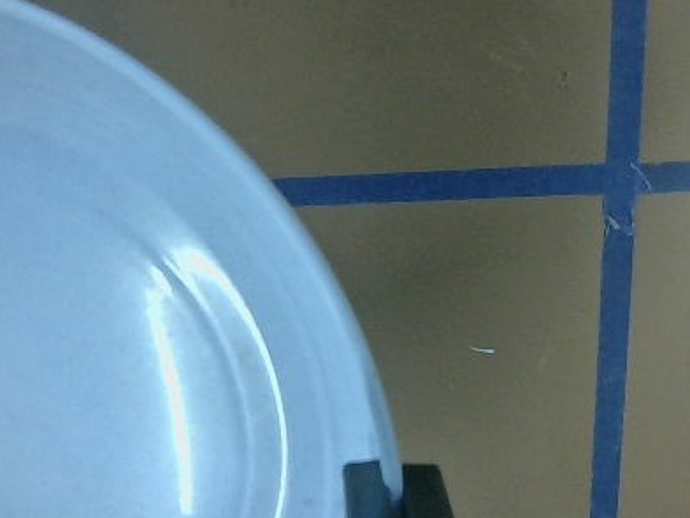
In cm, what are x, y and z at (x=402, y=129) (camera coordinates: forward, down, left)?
(25.5, -4.1, -1.8)

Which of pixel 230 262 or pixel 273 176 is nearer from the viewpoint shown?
pixel 230 262

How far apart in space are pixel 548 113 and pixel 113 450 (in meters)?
0.158

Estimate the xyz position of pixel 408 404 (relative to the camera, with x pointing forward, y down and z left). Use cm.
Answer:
(29.1, 5.1, -2.2)

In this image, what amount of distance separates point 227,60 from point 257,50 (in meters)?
0.010

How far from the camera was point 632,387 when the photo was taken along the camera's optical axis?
283 millimetres

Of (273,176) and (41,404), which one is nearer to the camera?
(41,404)

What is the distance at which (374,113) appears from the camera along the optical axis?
0.832ft

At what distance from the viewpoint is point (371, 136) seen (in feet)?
0.841

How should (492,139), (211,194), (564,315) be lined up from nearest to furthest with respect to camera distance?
(211,194)
(492,139)
(564,315)

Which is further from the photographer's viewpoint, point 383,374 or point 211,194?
point 383,374

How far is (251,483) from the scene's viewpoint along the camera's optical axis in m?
0.195

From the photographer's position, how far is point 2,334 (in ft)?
0.645

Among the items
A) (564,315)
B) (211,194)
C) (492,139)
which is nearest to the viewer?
(211,194)

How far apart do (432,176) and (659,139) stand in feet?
0.229

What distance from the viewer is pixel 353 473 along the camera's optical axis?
15.5cm

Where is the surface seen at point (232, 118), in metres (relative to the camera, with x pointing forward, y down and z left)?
(0.257, -0.045, 0.036)

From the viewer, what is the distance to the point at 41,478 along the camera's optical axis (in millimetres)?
205

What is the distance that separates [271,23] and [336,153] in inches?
1.77

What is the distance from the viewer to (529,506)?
303mm

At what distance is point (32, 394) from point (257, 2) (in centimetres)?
12.9

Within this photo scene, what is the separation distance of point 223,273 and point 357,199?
0.277 ft

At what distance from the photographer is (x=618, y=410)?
28.7 cm
